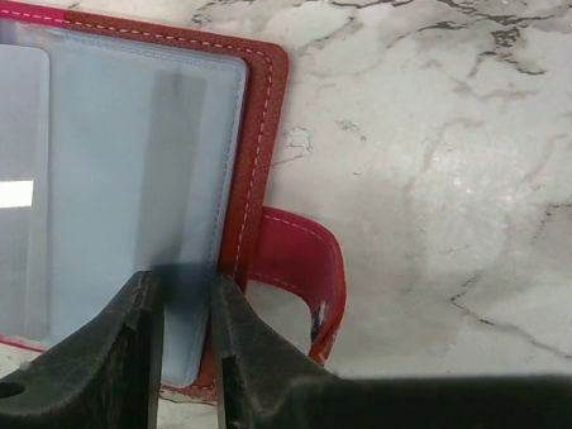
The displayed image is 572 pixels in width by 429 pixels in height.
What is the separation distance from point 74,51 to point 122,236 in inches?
2.03

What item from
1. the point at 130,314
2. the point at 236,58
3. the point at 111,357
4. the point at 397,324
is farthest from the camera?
the point at 397,324

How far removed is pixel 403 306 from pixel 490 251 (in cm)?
2.6

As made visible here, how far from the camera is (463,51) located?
13.3cm

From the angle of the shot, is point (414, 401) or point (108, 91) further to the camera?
point (108, 91)

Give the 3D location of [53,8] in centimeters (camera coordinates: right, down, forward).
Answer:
(-5.9, -5.3, 13.3)

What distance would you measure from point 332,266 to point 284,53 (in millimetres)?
56

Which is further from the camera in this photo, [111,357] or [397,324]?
[397,324]

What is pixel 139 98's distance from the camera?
138mm

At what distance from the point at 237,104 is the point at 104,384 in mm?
84

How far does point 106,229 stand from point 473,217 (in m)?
0.10

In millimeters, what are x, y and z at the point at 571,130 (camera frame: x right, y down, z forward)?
(65, -19, 137)

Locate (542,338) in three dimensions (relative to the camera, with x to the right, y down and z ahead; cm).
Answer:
(6.6, 3.3, 15.4)

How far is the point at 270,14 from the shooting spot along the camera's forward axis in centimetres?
13.2

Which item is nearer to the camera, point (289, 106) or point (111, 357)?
point (111, 357)

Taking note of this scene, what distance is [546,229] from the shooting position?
0.14 metres

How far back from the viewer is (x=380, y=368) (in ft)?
0.53

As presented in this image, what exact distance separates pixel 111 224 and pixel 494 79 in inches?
4.08

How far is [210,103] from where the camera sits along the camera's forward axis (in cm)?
13.8

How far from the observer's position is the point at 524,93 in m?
0.14

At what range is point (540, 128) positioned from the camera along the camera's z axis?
13.7cm

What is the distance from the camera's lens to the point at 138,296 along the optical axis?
4.66 inches

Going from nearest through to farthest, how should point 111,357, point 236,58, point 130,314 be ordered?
point 111,357
point 130,314
point 236,58
